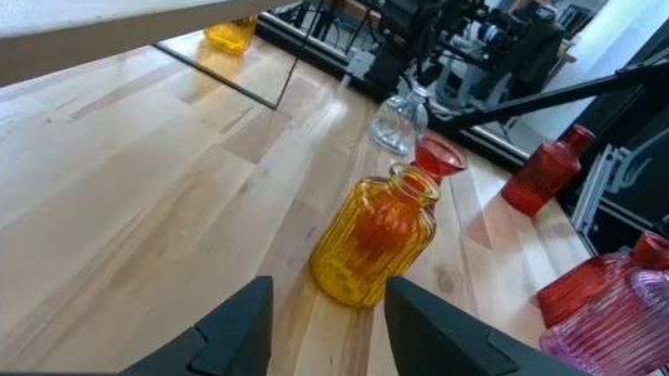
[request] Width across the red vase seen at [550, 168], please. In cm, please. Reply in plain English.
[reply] Measured across, the red vase seen at [550, 168] comes to 5.7 cm.
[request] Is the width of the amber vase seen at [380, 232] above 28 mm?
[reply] Yes
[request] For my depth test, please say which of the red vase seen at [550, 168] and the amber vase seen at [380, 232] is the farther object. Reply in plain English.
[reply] Of the red vase seen at [550, 168] and the amber vase seen at [380, 232], the more distant from the viewpoint is the red vase.
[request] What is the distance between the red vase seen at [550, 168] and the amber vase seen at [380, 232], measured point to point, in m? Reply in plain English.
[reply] The amber vase seen at [380, 232] lies at a distance from the red vase seen at [550, 168] of about 0.415 m.
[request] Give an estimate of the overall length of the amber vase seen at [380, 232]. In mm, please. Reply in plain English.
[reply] The longest side of the amber vase seen at [380, 232] is approximately 100 mm.
